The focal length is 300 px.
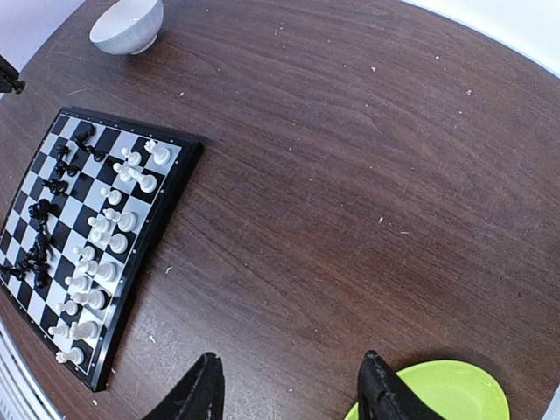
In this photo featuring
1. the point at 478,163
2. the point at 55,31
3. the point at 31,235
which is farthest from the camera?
the point at 55,31

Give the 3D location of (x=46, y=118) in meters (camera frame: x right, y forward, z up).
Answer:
(-0.402, 0.376, 0.151)

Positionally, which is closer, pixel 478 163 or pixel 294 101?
pixel 478 163

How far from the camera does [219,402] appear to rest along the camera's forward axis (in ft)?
0.282

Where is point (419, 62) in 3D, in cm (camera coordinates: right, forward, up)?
(15.6, 29.1, 16.8)

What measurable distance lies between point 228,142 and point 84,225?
7.18 inches

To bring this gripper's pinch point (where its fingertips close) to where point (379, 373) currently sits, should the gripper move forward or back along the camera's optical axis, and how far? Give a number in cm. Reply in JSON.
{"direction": "back", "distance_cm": 1.8}

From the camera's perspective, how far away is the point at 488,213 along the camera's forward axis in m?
0.229

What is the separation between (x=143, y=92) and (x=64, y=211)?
18.2cm

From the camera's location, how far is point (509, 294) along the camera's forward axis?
0.203 m

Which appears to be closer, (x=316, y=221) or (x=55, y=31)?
(x=316, y=221)

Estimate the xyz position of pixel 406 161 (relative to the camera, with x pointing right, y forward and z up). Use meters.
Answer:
(0.113, 0.257, 0.043)

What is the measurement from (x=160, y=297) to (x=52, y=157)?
25.9 cm

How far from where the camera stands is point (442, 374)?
18.4 cm

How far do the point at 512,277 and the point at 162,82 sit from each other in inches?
17.60

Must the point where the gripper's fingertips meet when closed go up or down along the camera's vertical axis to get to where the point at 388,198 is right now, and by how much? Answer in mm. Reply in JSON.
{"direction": "up", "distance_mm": 63}

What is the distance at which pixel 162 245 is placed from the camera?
26.7 cm

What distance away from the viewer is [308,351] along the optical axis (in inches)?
8.64

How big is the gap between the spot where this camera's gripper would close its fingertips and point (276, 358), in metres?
0.146

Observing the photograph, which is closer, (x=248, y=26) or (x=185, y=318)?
(x=185, y=318)

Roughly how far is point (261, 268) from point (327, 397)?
0.404ft

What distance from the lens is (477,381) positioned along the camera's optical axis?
0.175 metres

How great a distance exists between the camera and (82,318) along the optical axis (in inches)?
9.42

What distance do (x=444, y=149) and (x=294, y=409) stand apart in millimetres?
270

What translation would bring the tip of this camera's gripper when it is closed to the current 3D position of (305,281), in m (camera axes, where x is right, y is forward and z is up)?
(0.016, 0.146, -0.005)

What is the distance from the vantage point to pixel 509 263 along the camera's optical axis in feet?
0.693

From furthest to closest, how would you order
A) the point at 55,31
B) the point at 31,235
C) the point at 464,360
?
the point at 55,31, the point at 31,235, the point at 464,360
